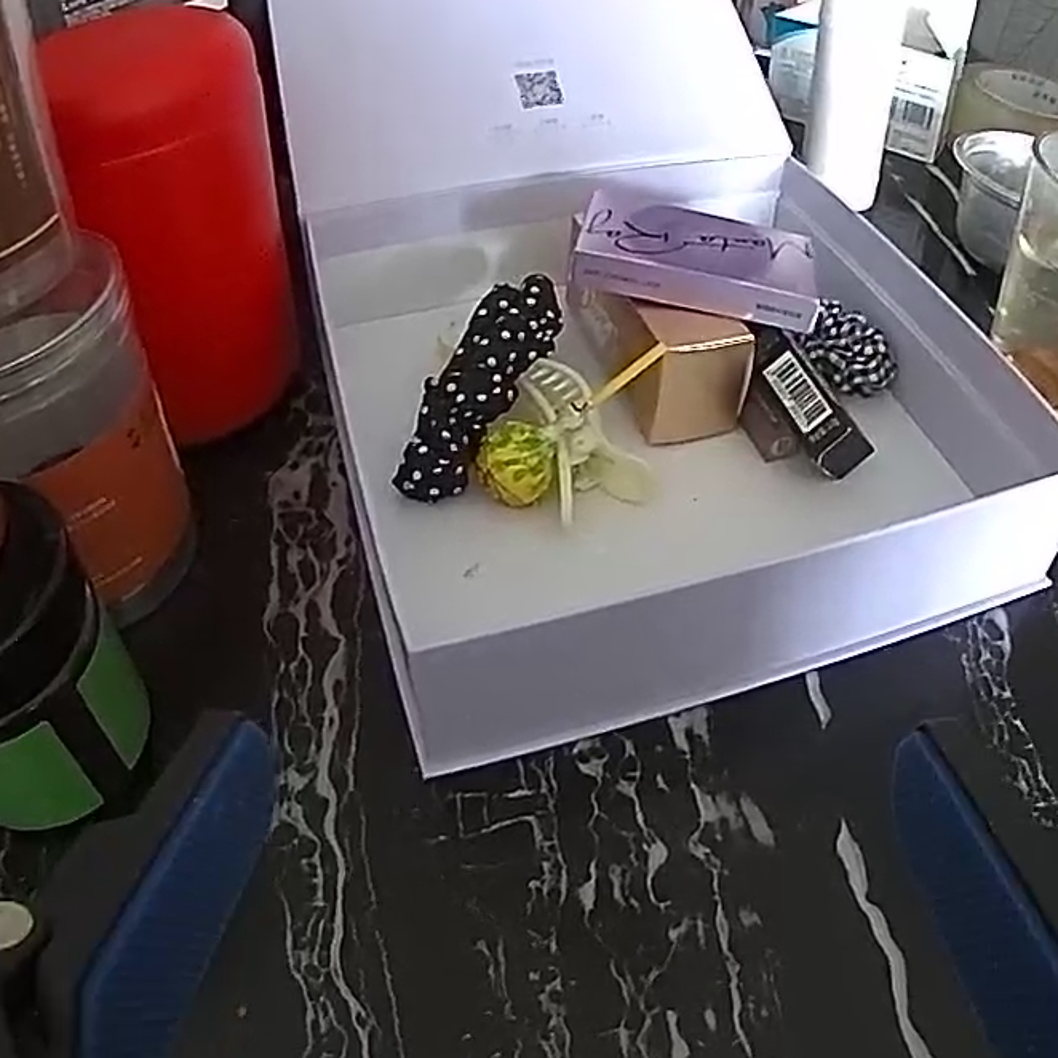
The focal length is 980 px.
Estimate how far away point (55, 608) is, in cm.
21.5
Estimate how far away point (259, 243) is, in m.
0.336
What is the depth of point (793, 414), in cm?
34.3
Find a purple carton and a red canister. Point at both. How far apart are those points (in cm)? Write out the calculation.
Purple carton: pixel (635, 248), depth: about 34.3 cm
Red canister: pixel (155, 98), depth: about 27.5 cm
Gap across the image: about 15.8 cm
Depth gap = 34.3 - 27.5 = 6.8 cm
Distance = sqrt(gap across the image^2 + depth gap^2) = sqrt(15.8^2 + 6.8^2) = 17.2 cm
